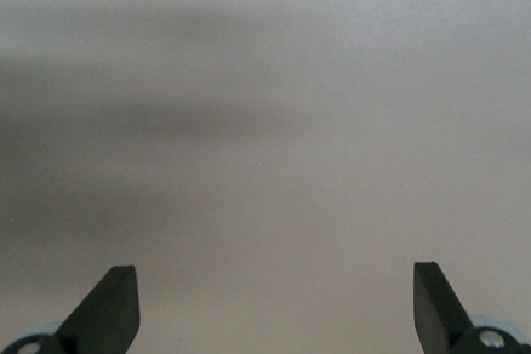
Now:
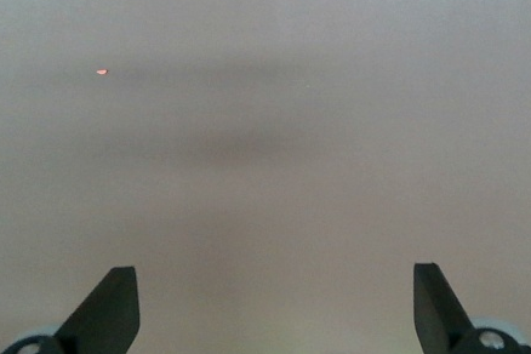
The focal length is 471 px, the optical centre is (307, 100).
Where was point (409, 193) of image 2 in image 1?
[371, 303]
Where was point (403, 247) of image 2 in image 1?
out of view
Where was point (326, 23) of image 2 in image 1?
[284, 93]
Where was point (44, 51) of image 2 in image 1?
out of view
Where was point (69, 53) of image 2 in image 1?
out of view
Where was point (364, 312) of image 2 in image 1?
out of view
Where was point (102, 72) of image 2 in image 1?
out of view
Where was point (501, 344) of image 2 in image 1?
on the gripper
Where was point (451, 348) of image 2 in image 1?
on the gripper
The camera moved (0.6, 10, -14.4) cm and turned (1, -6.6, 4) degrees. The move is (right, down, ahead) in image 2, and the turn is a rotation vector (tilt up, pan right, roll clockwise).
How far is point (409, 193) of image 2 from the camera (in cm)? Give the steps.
In image 1: (371, 303)
Lens distortion: small
With the camera's turn undone = (371, 303) rotated by (-1, 6.6, -4) degrees = (443, 311)
Parallax in y = 311 - 193 = 118 px
Pixels from centre = 311 - 100 = 211 px
Depth = (focal length * move down - pixels from centre * move ahead) / parallax = (471 * 10 - 211 * (-14.4)) / 118 = (4710 - (-3038.4)) / 118 = 7748.4 / 118 = 65.7 cm
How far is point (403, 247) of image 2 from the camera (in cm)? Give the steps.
In image 1: out of view, so can't triangulate
Depth: about 67.2 cm
